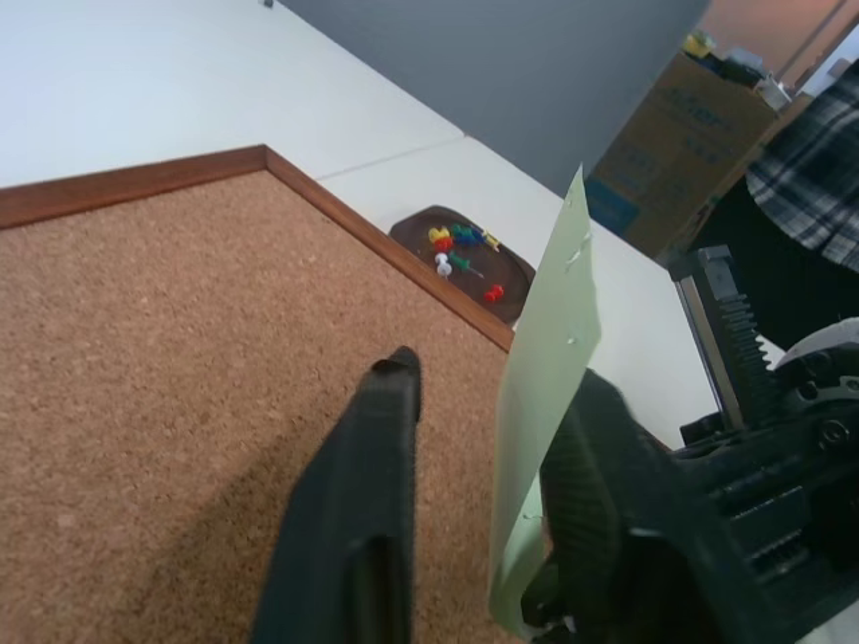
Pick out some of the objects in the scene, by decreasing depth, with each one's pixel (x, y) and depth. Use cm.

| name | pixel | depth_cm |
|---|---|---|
| brown tray | [503, 267] | 32.6 |
| cork board | [171, 364] | 16.6 |

